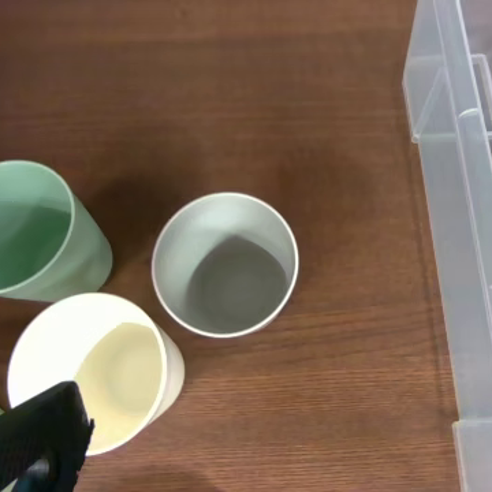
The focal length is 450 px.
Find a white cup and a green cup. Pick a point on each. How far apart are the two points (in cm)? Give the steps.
White cup: at (224, 265), depth ~ 31.3 cm
Green cup: at (18, 243), depth ~ 29.7 cm
Gap in the image plane ~ 13.8 cm
Depth gap = 31.3 - 29.7 = 1.6 cm
Distance = sqrt(gap in the image plane**2 + depth gap**2) = sqrt(13.8**2 + 1.6**2) = 13.9 cm
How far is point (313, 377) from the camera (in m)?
0.296
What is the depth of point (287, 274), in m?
0.282
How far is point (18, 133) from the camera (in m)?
0.355
